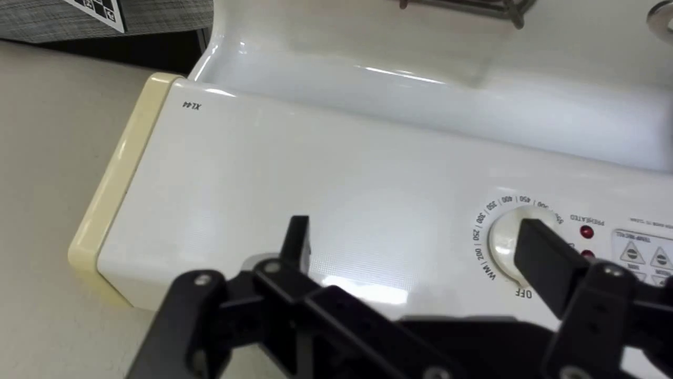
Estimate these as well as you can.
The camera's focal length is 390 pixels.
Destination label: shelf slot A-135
Input: The spot at pixel (132, 310) further away than the spot at pixel (308, 338)?
Output: yes
Input: Quick one: depth of the spot at pixel (456, 265)?
Output: 261 millimeters
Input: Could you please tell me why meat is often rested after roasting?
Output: To help it keep its juices.
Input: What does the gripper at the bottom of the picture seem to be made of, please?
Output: It seems to be made of black plastic or coated metal, with metal screws.
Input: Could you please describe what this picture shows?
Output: A black robotic gripper is positioned over the front of a white stove-like appliance with a temperature dial, small red indicator lights and printed markings.
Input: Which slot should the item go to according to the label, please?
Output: The item should go to shelf slot A-135.
Input: Where along the depth axis is the knob at (507, 240), counting from the camera?
Output: 259 millimeters
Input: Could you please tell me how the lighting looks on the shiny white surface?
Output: Bright, with glare and reflections.
